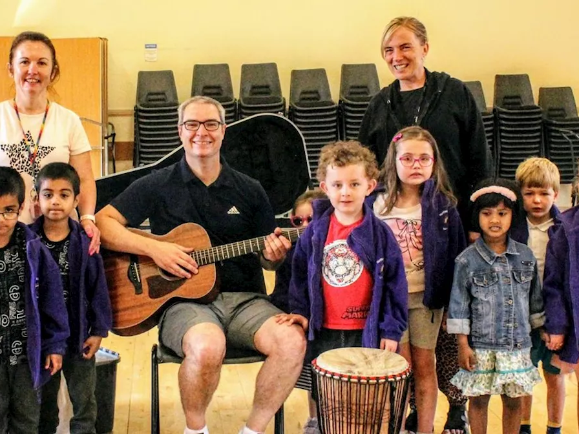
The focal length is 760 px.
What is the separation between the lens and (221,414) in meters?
3.26

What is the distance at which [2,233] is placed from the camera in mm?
2418

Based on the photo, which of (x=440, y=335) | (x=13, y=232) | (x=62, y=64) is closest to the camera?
(x=13, y=232)

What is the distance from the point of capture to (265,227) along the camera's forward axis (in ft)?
9.58

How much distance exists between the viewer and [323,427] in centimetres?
247

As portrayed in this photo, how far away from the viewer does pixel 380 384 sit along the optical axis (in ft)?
7.54

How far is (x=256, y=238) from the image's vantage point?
2.79 m

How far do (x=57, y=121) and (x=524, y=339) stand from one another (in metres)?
1.84

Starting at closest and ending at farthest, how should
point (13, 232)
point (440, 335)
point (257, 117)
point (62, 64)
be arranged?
point (13, 232) < point (440, 335) < point (257, 117) < point (62, 64)

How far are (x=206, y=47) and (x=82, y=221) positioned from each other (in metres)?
5.64

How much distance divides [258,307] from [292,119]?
4.95m

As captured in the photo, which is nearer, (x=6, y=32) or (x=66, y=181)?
(x=66, y=181)

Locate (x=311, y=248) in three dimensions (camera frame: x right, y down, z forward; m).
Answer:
(0.08, 0.11, 2.66)

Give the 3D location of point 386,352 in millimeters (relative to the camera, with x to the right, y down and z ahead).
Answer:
(309, 433, 2437)

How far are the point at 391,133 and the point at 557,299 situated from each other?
0.92 meters

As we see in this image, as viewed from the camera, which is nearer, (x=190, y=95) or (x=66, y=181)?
(x=66, y=181)

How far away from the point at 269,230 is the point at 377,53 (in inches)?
226

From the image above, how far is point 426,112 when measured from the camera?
3.05m

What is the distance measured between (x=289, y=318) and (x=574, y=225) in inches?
42.2

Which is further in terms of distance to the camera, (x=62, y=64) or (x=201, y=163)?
(x=62, y=64)

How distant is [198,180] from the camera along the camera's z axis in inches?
114

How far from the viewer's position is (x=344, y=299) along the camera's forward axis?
8.59 feet

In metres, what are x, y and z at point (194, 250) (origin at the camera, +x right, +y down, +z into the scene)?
(-0.36, 0.13, 2.81)
